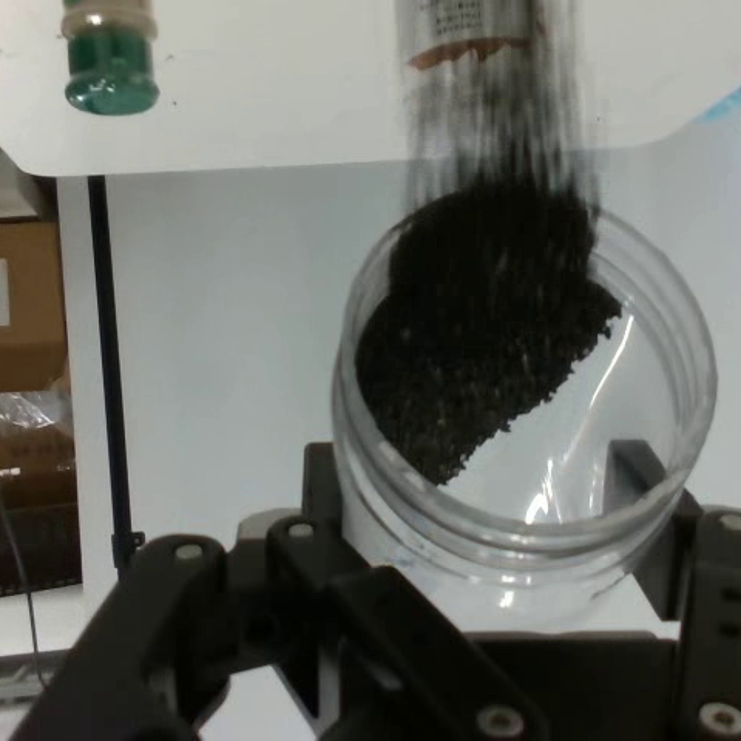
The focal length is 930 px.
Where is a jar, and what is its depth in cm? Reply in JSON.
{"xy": [110, 34], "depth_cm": 36.7}
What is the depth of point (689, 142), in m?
1.105
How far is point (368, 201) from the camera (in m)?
1.145
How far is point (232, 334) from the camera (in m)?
1.138
